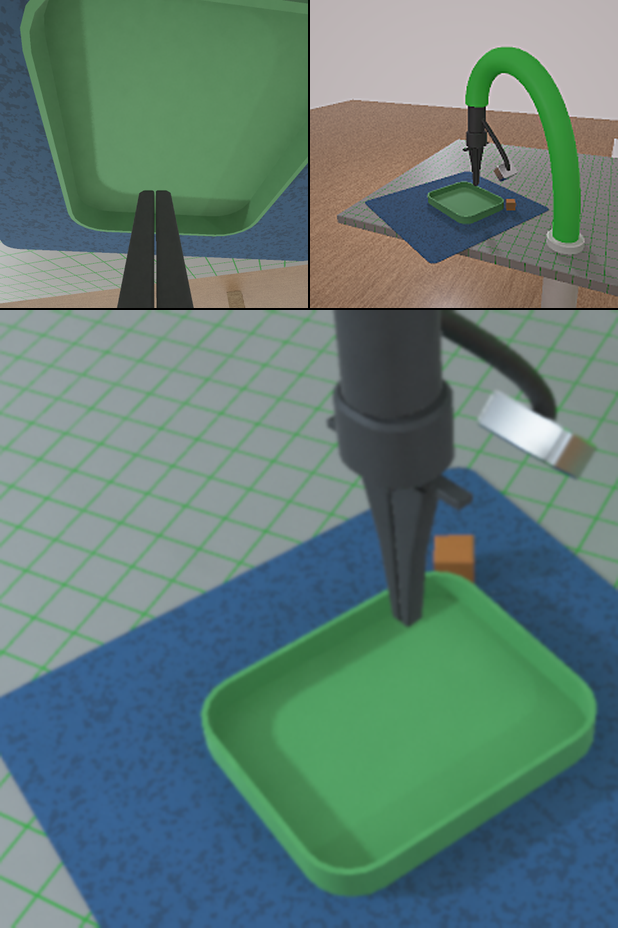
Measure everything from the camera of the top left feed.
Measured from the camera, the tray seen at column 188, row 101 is 15 cm away.
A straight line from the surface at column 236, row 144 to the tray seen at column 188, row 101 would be 5 cm long.
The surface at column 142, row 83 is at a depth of 14 cm.
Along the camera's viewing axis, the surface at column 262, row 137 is 18 cm out.
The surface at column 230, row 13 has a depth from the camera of 12 cm.
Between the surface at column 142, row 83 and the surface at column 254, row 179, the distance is 13 cm.
